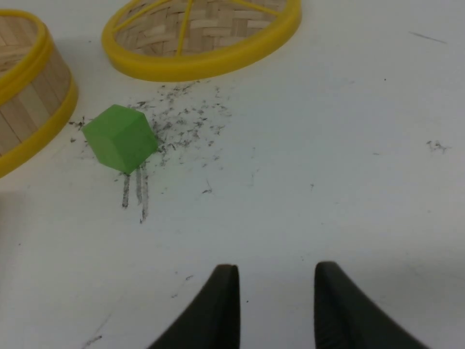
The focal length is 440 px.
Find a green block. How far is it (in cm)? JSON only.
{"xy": [119, 134], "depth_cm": 31.2}
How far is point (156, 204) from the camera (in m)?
0.302
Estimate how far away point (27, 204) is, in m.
0.324
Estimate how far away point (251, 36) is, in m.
0.423
